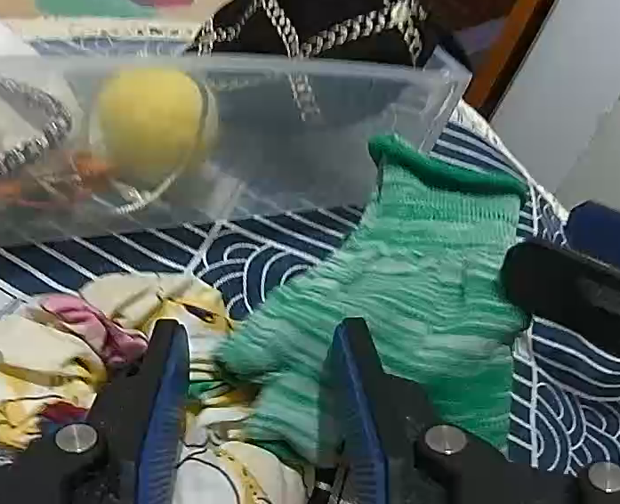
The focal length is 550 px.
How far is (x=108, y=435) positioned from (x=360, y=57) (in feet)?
0.537

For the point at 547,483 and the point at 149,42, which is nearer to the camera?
the point at 547,483

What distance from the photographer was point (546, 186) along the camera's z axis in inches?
51.81

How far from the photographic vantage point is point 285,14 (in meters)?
0.215

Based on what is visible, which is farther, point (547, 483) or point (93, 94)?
point (93, 94)

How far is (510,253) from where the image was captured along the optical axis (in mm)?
132

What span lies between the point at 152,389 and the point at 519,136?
1.408 meters

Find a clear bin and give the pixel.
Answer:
(50, 149)

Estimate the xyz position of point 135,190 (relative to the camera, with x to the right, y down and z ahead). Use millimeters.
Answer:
(-58, -20, 174)

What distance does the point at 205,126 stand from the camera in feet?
0.541

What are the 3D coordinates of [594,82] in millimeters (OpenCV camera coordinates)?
(689, -384, 1137)

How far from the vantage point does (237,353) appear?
0.460ft

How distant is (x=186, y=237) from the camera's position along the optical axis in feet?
0.650

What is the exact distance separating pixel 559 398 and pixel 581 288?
11.5 cm

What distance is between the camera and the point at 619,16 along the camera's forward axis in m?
1.036

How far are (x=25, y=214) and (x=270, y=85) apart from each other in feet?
0.290

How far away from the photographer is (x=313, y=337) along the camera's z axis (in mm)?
138

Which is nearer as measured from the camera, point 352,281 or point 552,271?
point 552,271

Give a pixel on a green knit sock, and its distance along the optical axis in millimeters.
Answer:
[397,300], 143 millimeters
